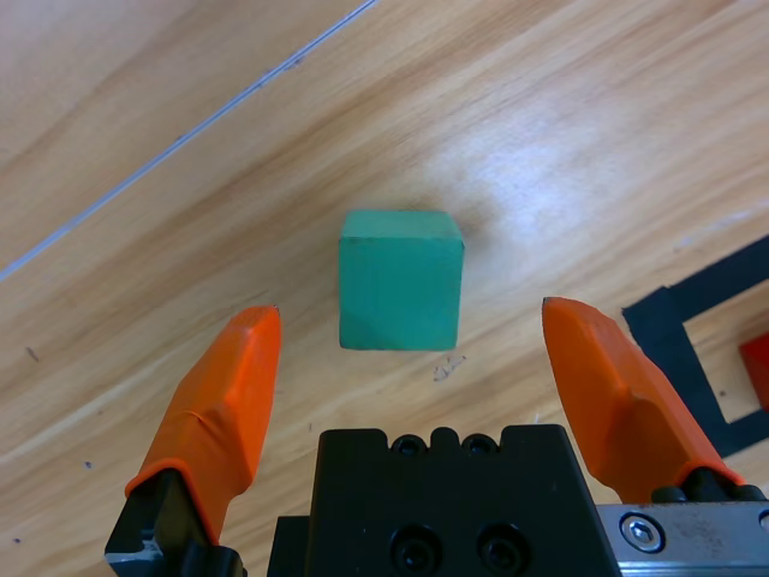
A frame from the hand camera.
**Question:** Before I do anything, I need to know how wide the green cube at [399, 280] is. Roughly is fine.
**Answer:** About 39 millimetres.

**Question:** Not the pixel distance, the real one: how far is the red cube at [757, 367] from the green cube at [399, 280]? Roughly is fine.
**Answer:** About 170 millimetres.

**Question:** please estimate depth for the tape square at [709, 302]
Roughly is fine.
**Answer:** About 200 millimetres.

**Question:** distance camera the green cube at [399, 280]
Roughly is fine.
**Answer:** About 154 millimetres.

